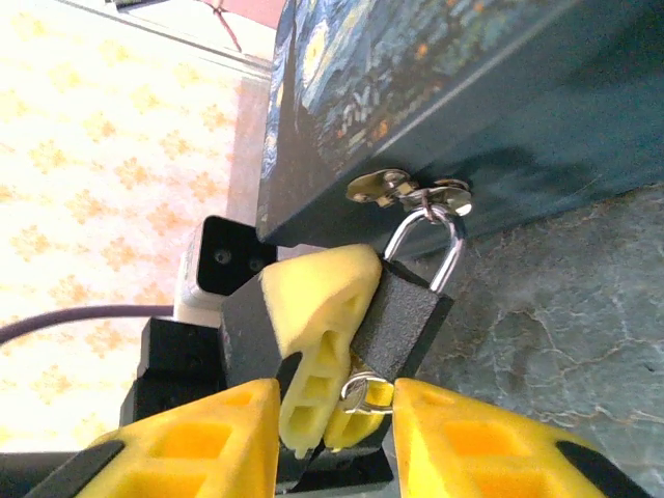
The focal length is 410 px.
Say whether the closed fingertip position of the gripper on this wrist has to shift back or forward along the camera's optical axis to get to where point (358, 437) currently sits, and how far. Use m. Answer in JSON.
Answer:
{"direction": "forward", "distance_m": 0.040}

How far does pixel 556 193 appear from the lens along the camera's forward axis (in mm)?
120

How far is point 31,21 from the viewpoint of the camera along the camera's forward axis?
66.4cm

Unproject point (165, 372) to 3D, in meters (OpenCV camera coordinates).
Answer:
(-0.062, 0.046, 0.146)

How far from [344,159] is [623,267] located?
8.6 centimetres

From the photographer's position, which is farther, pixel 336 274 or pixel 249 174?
pixel 249 174

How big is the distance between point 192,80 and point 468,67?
81.3 cm

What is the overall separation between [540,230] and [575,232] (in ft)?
0.04

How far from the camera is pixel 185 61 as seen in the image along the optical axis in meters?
0.77

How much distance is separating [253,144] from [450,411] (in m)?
0.54

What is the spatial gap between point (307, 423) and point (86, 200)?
69.5cm

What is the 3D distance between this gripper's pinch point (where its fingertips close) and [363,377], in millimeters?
28

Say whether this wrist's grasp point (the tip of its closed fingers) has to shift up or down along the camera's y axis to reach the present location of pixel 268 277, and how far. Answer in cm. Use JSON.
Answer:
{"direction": "up", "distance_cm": 2.5}

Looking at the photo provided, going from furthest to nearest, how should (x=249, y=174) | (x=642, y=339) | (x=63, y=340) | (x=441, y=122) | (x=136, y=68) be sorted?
(x=136, y=68), (x=63, y=340), (x=249, y=174), (x=642, y=339), (x=441, y=122)

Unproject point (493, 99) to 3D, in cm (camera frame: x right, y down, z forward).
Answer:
(3.0, -2.8, 7.7)

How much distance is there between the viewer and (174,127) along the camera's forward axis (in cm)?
75.0

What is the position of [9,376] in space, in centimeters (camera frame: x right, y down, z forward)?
(-48.2, 19.3, 59.3)

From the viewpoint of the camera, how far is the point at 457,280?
176 millimetres

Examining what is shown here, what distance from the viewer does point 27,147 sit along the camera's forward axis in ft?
2.10

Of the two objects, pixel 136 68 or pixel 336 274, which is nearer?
pixel 336 274

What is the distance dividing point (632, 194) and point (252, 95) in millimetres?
591

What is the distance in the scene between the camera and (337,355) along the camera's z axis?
11.7cm

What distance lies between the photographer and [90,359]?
0.64 m

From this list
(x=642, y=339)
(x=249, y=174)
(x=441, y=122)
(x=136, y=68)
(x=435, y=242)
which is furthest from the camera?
(x=136, y=68)

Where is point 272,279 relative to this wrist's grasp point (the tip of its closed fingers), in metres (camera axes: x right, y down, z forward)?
(-0.021, -0.024, 0.036)

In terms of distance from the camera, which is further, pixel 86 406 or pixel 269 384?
pixel 86 406

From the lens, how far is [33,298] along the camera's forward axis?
2.032 feet
